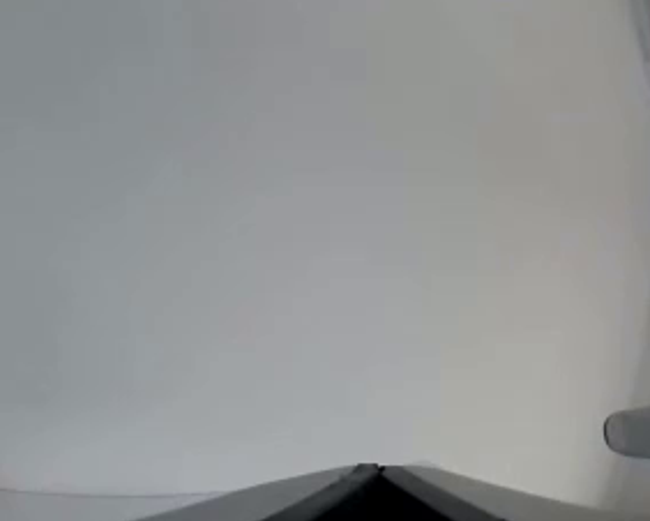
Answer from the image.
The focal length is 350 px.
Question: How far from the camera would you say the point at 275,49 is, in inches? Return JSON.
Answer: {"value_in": 16.0}

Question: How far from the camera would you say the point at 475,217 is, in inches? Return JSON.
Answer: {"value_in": 21.5}

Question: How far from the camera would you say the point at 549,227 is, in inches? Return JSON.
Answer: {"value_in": 25.1}

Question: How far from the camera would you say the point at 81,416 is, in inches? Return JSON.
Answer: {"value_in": 13.0}

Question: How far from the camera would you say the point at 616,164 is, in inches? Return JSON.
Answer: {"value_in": 30.8}

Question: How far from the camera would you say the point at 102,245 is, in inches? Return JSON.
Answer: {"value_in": 13.5}

